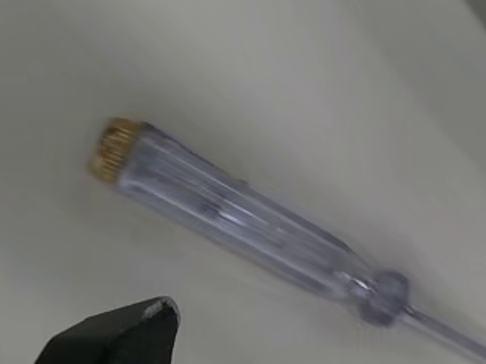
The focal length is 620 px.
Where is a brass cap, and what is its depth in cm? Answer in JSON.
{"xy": [117, 140], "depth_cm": 11.6}
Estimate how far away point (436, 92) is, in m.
0.122
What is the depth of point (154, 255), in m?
0.126
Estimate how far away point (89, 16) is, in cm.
11.0
